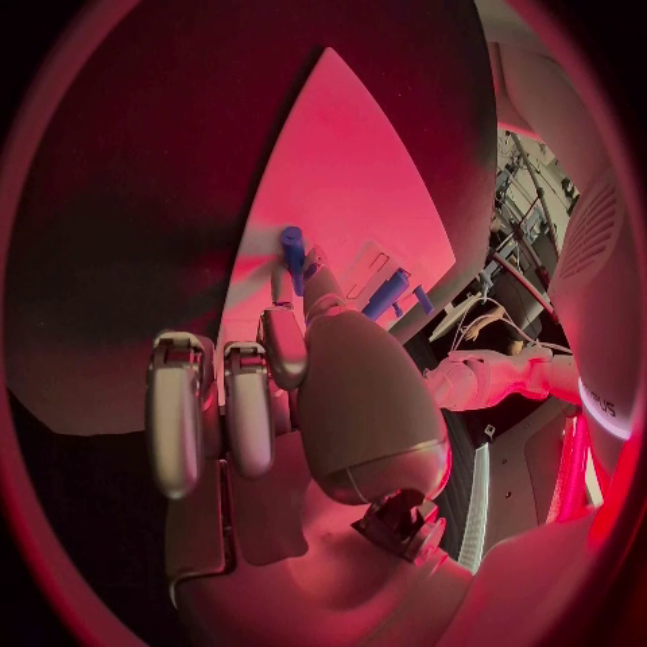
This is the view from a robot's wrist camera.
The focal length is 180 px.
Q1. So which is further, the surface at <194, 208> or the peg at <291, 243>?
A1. Looking at the surface at <194, 208> and the peg at <291, 243>, the one further back is the peg at <291, 243>.

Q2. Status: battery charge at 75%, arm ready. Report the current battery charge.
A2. The battery charge is 75%.

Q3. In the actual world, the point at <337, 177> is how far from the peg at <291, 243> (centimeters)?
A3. In the real scene, the point at <337, 177> and the peg at <291, 243> are separated by 5 cm, point to point.

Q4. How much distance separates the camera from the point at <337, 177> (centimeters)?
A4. The camera is separated from the point at <337, 177> by 10 cm.

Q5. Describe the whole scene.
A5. A metallic robot hand reaches over a surface with a bright patch tinted pinkish red. A few small blue objects are near its fingers. On the right are part of a pale robot body, cables and other equipment in the background.

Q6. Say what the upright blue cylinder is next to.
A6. The upright blue cylinder is next to the robot hand's fingertips.

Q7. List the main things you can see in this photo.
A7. Robot fingers, blue objects, a lit surface, cables, a robot arm

